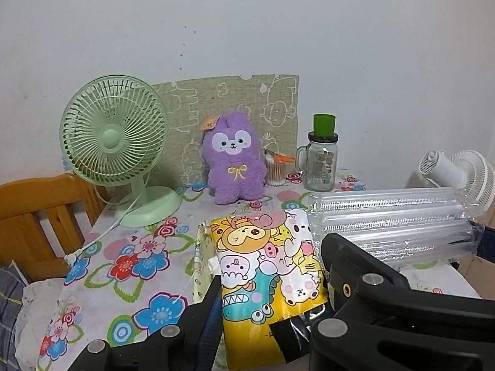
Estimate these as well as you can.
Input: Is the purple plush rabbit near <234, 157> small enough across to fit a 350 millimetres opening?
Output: Yes
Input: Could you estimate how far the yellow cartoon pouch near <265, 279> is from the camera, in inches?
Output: 4.1 inches
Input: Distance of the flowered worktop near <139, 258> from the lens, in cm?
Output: 41.8 centimetres
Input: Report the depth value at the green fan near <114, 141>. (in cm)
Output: 36.4 centimetres
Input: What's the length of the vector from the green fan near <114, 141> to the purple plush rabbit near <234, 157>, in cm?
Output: 27.0 centimetres
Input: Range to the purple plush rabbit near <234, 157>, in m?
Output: 0.564 metres
